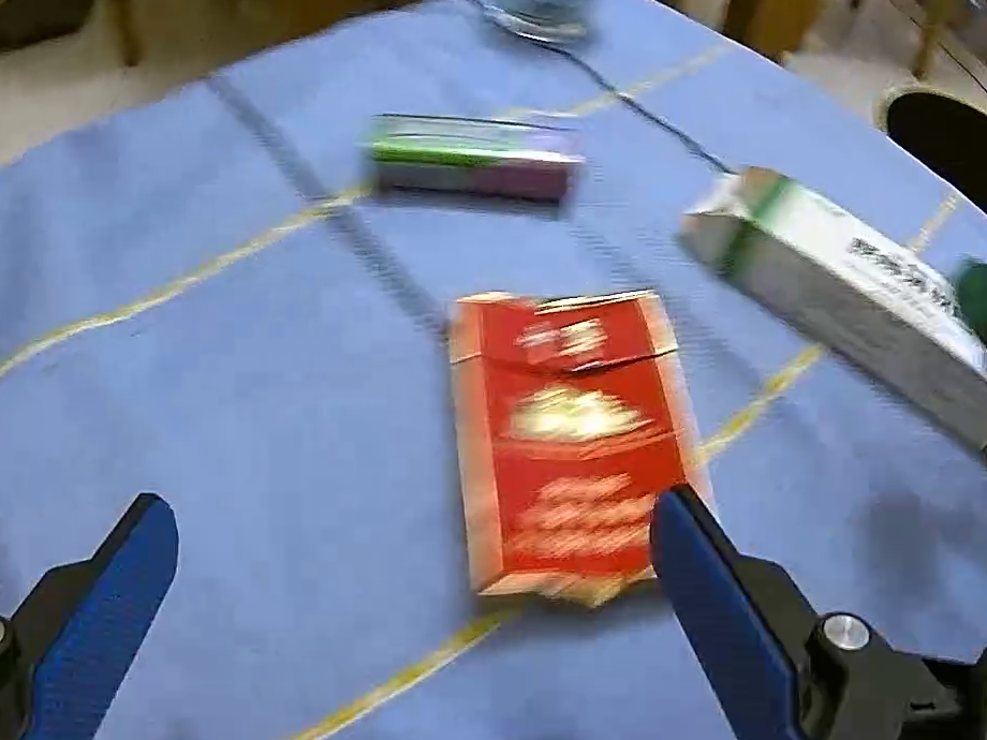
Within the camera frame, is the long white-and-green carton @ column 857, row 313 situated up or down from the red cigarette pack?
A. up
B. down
A

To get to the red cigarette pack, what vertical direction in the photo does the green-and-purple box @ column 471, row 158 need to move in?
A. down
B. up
A

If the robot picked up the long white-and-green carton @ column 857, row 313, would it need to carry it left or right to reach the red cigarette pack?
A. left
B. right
A

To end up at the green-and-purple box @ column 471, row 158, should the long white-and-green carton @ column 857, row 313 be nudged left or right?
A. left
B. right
A

